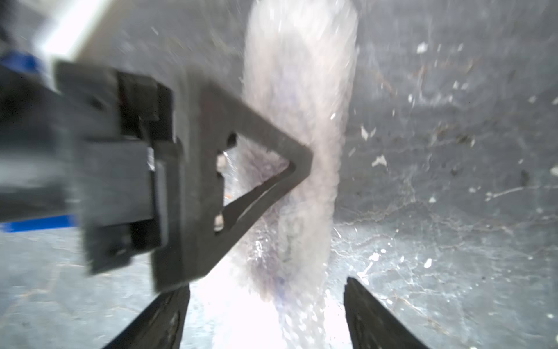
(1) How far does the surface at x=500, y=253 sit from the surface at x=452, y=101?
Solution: 4.3 inches.
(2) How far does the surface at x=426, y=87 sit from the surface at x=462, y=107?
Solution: 1.2 inches.
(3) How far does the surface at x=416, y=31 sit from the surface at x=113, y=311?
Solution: 15.4 inches.
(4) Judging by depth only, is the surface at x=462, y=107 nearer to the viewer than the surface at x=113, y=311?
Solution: Yes.
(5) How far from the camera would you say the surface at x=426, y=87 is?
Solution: 6.2 inches.
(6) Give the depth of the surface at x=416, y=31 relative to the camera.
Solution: 6.3 inches.
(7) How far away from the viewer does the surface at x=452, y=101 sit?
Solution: 6.0 inches.
